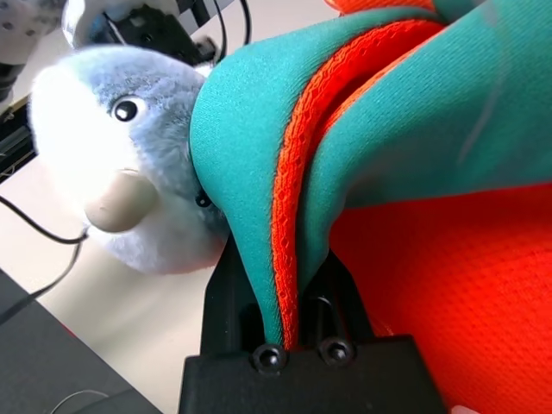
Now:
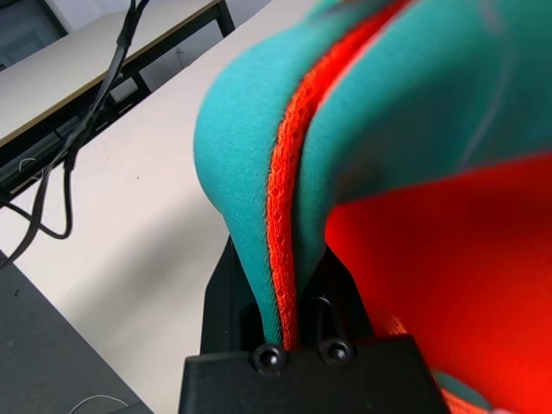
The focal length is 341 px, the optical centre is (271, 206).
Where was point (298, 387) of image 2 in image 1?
on the gripper
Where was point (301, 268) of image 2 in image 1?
on the gripper
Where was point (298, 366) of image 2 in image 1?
on the gripper
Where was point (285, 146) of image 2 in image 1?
moved
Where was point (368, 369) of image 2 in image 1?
on the gripper
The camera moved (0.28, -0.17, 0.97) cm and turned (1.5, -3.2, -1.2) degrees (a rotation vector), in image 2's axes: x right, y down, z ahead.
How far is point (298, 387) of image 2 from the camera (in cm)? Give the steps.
Same point in image 1: it moves with the camera, so can't triangulate
Estimated depth ≈ 6.3 cm
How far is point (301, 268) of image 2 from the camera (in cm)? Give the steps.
Same point in image 1: it moves with the camera, so can't triangulate
Estimated depth ≈ 8.3 cm
